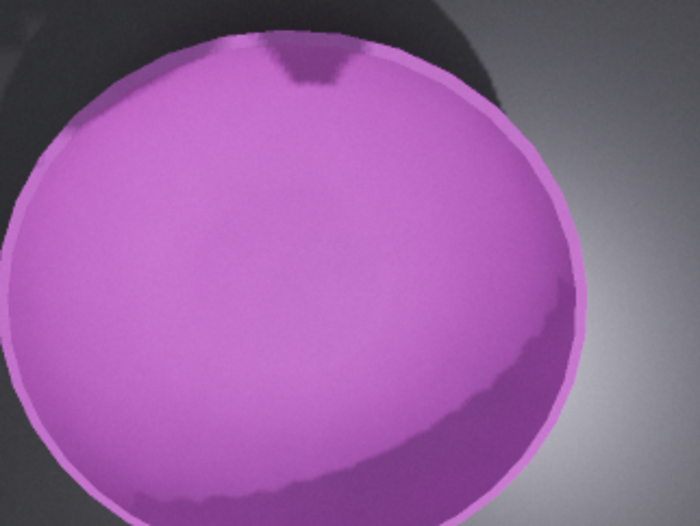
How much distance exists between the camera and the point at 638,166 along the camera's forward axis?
0.263m

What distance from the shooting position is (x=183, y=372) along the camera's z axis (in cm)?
27.3

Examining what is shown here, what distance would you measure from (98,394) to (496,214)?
13.9 cm

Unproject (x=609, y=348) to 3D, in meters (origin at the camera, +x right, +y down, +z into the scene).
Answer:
(0.089, 0.030, 0.285)

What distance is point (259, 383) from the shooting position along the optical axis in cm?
27.8

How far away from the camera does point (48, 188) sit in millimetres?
218

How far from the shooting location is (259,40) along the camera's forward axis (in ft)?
0.655

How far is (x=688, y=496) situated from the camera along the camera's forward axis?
30.8 centimetres

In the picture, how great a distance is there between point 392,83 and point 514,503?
0.557ft

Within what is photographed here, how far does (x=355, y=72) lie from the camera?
0.223 metres

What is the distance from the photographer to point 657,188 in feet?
0.872

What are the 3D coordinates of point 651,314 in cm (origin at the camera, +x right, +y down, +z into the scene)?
(10.1, 1.8, 28.1)

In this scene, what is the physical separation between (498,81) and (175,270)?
0.118 metres

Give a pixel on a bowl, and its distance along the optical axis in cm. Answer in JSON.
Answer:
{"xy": [292, 301], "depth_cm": 26.9}
